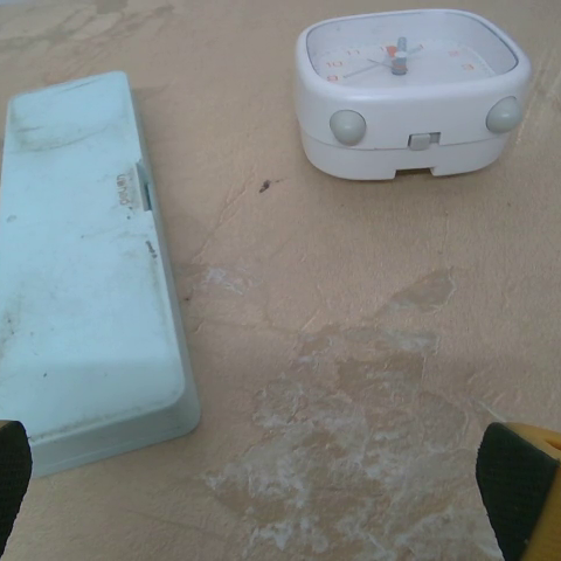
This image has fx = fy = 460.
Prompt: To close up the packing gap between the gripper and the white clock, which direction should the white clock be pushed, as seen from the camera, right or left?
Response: Left.

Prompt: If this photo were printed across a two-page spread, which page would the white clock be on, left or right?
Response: Right.

